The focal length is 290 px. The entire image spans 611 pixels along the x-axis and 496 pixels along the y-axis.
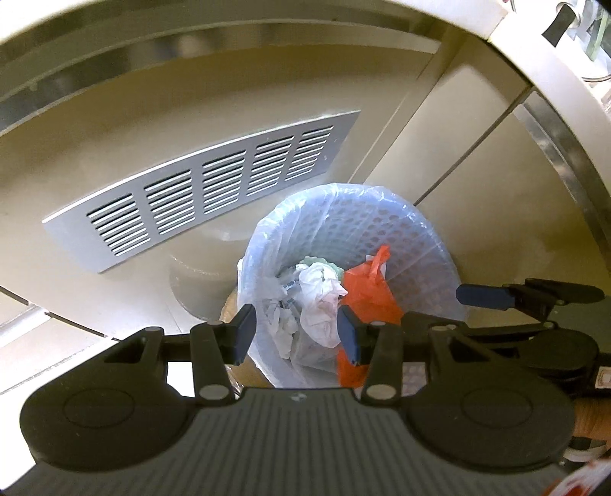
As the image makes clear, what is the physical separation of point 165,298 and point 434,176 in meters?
0.33

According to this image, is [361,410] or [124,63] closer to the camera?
[361,410]

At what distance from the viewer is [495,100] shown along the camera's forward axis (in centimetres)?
18.7

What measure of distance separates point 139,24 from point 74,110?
0.04 metres

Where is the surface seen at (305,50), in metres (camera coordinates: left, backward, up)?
(-0.004, -0.124, 0.100)

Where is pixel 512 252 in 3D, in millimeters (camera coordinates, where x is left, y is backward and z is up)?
(-223, -236, -10)

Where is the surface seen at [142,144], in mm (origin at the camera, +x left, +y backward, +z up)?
(76, -119, 48)

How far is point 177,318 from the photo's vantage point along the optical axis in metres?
0.35

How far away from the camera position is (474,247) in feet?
0.91

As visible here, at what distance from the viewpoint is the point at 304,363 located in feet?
0.85

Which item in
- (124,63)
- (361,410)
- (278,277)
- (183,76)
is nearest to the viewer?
(361,410)

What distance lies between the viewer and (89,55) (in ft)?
0.20

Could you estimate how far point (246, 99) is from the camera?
13.6 centimetres

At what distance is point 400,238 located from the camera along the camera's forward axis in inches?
13.21

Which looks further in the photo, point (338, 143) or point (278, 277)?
point (278, 277)

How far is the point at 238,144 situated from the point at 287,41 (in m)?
0.07

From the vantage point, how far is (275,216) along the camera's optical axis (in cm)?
26.4

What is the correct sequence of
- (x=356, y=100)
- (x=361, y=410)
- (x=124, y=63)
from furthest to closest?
(x=356, y=100)
(x=124, y=63)
(x=361, y=410)

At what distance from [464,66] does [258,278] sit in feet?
0.90

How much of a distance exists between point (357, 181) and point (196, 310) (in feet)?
0.90

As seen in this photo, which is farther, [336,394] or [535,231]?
[535,231]

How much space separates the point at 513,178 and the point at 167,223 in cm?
29.8

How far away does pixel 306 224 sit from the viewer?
31.4 centimetres
